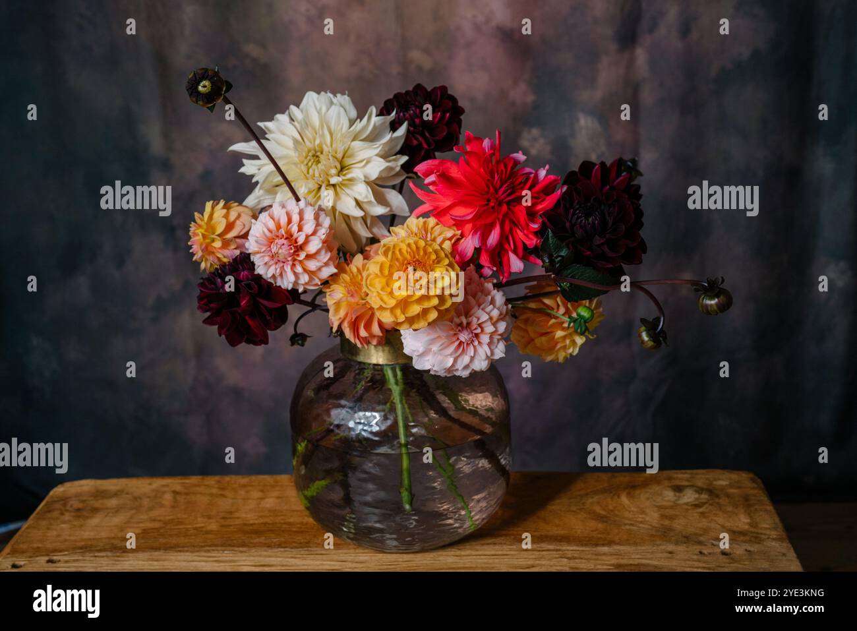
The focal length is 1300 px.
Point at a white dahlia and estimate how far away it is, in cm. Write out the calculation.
Pixel: (331, 164)
Opposite edges: (260, 126), (407, 207)
Apparent size = √((407 - 260)² + (207 - 126)²) = 168 px
Actual size ≈ 15.5 cm
Distance = focal length · actual size / apparent size = 1300 · 15.5 / 168 = 119.9 cm
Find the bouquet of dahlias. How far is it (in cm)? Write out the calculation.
Pixel: (422, 253)
Opposite edges: (208, 206), (727, 291)
Apparent size = √((727 - 208)² + (291 - 206)²) = 526 px
Actual size ≈ 47.1 cm
Distance = focal length · actual size / apparent size = 1300 · 47.1 / 526 = 116.4 cm
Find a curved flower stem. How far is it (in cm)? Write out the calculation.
Pixel: (604, 287)
Opposite edges: (494, 285), (702, 285)
Apparent size = 702 - 494 = 208 px
Actual size ≈ 19.1 cm
Distance = focal length · actual size / apparent size = 1300 · 19.1 / 208 = 119.4 cm
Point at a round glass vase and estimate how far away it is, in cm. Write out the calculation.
Pixel: (397, 448)
Opposite edges: (291, 410), (507, 485)
Apparent size = √((507 - 291)² + (485 - 410)²) = 229 px
Actual size ≈ 22.2 cm
Distance = focal length · actual size / apparent size = 1300 · 22.2 / 229 = 126.0 cm
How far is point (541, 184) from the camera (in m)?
1.156
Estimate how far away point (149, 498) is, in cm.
145.0
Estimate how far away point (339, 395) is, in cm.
125.6
